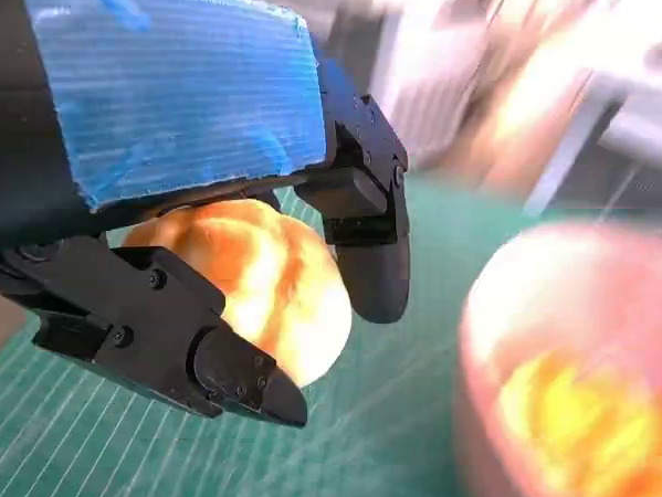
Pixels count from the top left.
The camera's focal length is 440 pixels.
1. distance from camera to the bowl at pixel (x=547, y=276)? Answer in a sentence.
The estimated depth of the bowl at pixel (x=547, y=276) from the camera is 22.6 cm.
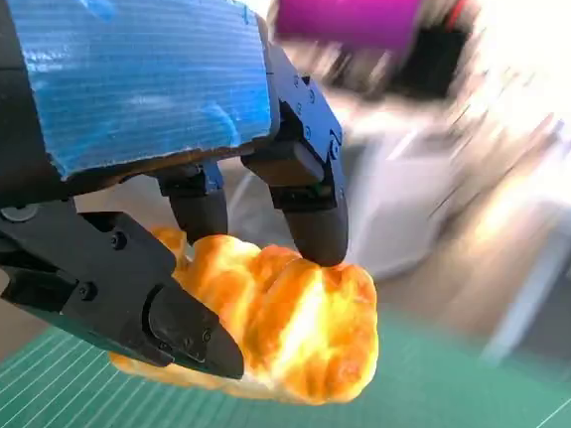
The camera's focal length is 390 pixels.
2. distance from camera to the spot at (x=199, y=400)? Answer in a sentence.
The estimated depth of the spot at (x=199, y=400) from the camera is 24.6 cm.
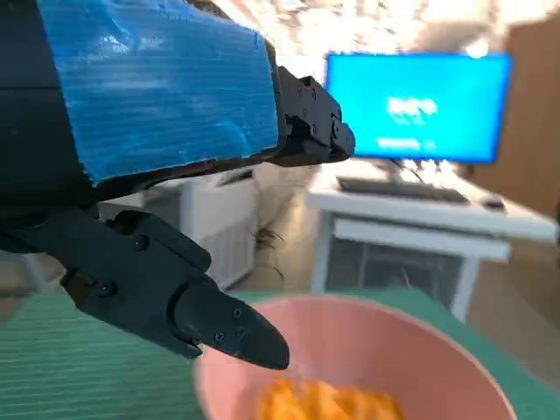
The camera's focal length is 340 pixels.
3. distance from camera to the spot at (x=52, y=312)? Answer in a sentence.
The estimated depth of the spot at (x=52, y=312) from the camera is 40.3 cm.
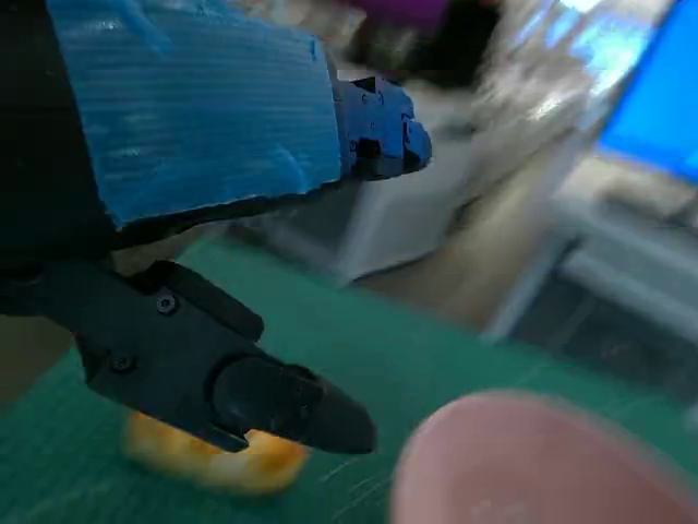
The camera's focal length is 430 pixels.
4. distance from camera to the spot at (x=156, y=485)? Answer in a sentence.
The estimated depth of the spot at (x=156, y=485) from the camera is 24.3 cm.
